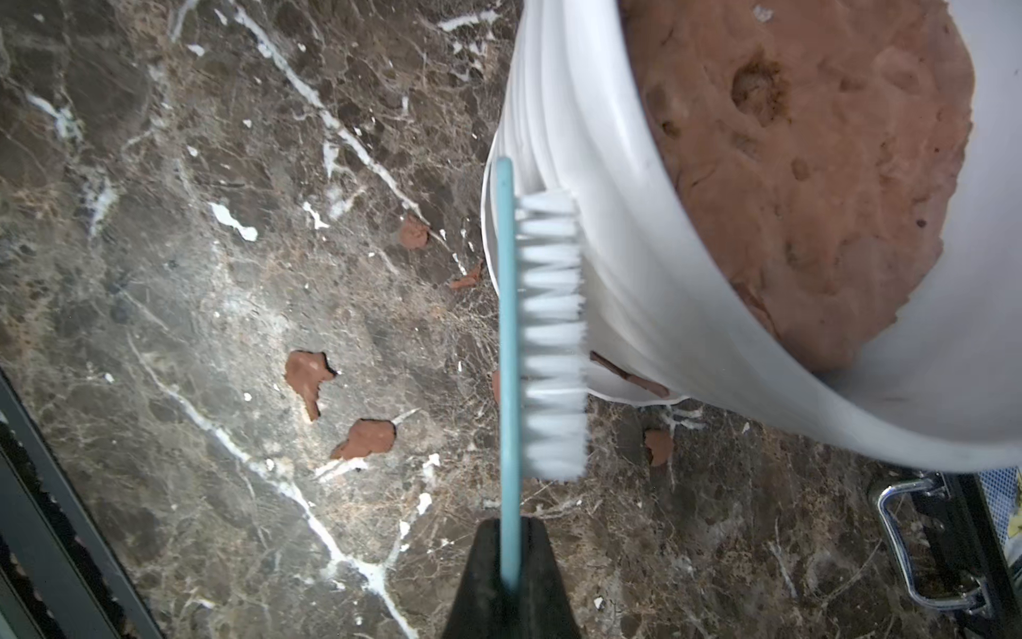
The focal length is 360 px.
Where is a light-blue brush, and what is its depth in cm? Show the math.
Location: (544, 355)
Edges: (500, 375), (584, 373)
Apparent span = √((584 - 500)² + (375 - 373)²) = 84 px
Real span ≈ 1.9 cm
Depth = focal length × real span / apparent span = 360 × 1.9 / 84 = 8.1 cm
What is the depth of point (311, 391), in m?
0.217
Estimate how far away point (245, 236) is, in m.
0.214
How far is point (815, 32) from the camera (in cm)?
12.9
